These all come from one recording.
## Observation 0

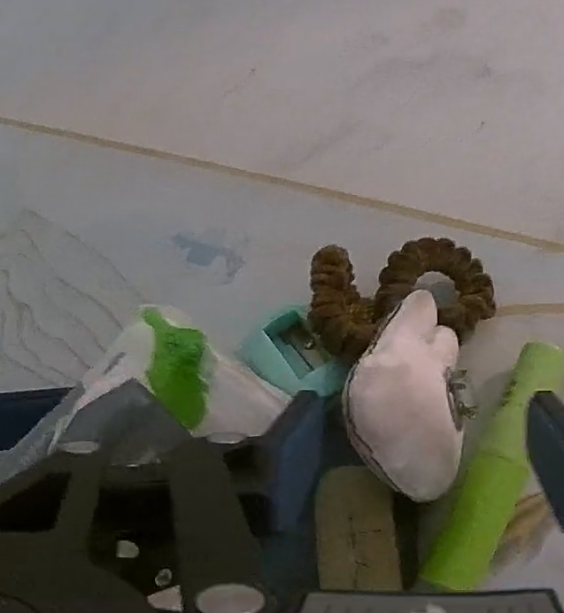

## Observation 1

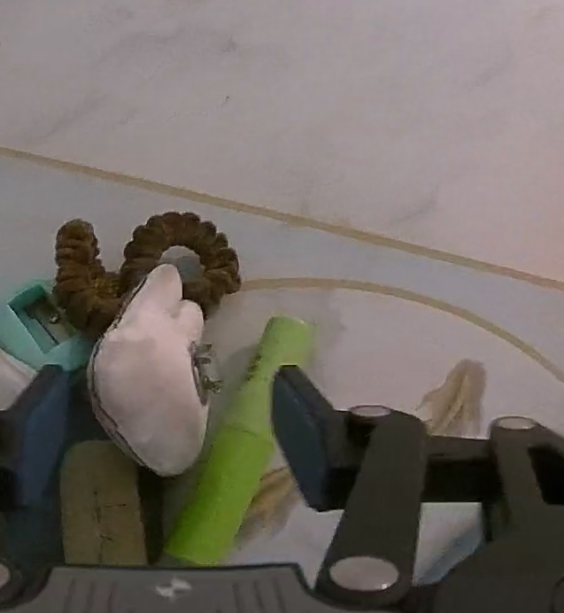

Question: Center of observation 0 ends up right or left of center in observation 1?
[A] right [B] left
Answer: [B]

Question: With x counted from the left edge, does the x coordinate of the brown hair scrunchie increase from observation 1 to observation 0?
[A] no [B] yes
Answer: [B]

